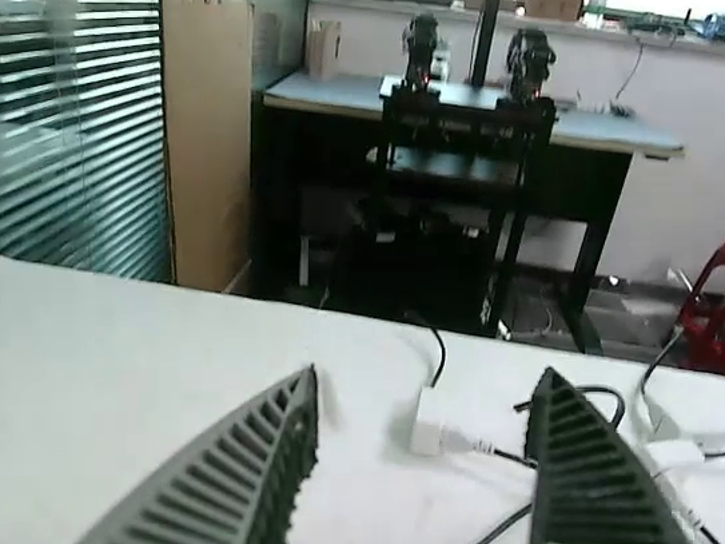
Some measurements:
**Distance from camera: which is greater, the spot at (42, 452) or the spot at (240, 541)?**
Probably the spot at (42, 452).

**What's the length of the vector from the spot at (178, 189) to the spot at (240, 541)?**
Just about 45 in.

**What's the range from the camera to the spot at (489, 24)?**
Around 65 in.

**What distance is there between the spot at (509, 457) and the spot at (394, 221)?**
Just about 53 in.

